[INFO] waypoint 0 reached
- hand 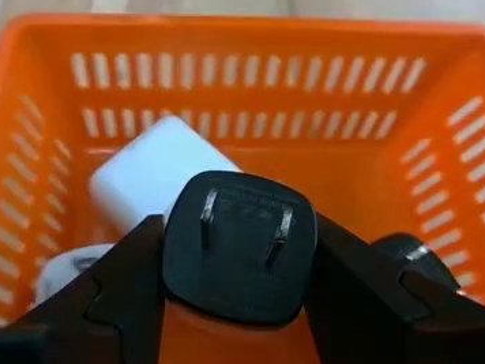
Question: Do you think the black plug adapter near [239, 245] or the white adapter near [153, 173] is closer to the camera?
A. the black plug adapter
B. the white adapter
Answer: A

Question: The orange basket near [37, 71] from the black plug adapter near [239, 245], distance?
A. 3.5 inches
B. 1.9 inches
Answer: A

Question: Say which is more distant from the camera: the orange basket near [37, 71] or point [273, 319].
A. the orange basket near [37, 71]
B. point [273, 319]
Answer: A

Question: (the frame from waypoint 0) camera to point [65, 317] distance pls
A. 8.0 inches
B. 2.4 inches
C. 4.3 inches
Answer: B

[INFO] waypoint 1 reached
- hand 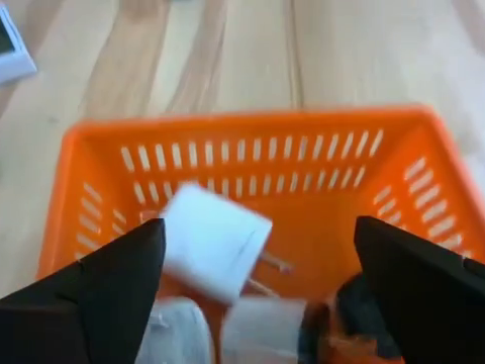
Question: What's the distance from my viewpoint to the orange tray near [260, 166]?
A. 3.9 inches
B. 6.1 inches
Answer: B

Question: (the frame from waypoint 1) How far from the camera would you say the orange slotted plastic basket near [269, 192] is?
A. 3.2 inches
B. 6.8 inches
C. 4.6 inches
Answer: B

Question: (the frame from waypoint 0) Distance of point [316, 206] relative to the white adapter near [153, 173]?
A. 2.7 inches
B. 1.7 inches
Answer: A

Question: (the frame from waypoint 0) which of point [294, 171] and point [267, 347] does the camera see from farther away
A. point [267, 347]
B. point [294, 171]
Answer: B

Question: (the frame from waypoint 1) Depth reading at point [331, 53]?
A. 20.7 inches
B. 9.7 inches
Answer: B

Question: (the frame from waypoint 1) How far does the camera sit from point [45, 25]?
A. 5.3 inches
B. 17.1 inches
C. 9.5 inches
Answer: C

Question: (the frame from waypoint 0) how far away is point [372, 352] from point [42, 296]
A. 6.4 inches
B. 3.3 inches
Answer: B

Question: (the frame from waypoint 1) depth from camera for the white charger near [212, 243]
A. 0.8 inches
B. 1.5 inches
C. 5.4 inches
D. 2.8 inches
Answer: C

